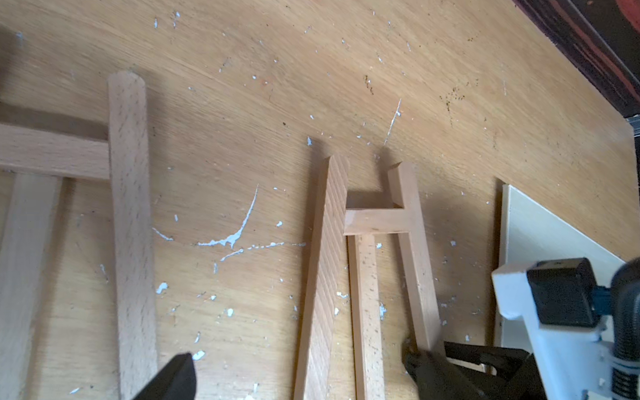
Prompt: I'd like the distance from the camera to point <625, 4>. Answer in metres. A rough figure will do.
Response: 0.50

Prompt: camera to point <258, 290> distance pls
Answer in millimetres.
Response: 213

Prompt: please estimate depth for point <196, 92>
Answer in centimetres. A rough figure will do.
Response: 21

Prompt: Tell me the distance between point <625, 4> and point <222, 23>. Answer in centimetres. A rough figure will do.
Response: 63

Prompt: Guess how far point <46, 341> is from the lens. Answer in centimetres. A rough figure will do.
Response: 15

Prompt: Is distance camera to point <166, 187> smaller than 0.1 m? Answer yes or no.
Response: No

